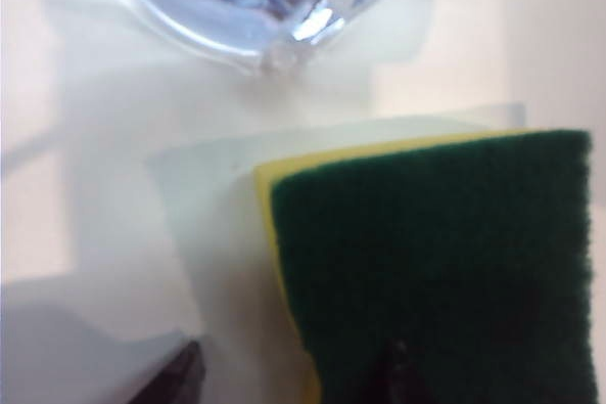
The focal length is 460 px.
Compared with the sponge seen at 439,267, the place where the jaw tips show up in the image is lower.
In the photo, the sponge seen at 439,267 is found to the right of the gripper.
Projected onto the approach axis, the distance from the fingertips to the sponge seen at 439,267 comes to 1.0 centimetres.
